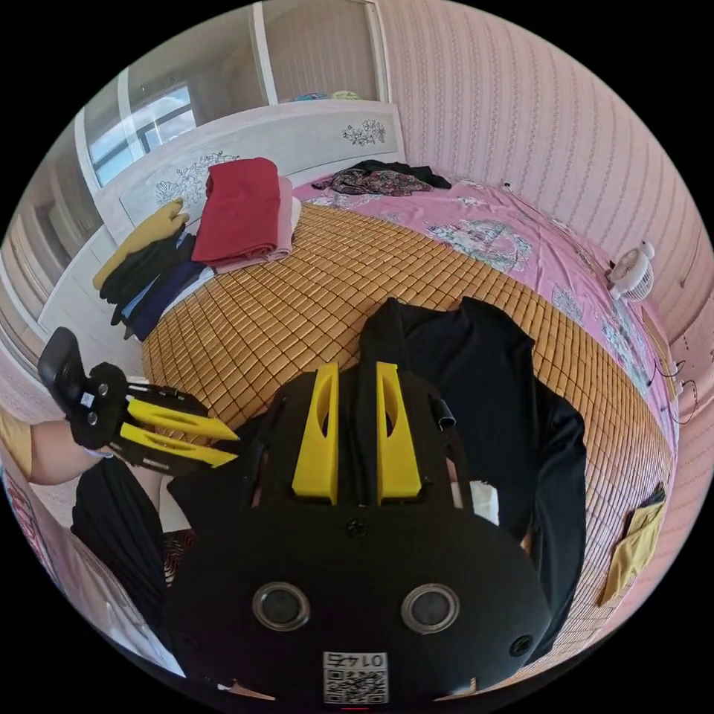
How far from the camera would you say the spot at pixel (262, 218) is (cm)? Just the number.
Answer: 44.9
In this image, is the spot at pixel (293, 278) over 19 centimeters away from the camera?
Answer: yes
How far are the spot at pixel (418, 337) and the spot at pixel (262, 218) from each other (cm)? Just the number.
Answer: 51.2
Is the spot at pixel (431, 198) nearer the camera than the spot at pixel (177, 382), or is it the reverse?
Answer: spot at pixel (177, 382)
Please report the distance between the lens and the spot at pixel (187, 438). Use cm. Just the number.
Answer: 28.6
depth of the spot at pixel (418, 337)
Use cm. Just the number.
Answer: 35.0
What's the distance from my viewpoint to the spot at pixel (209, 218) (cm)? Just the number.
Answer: 38.5
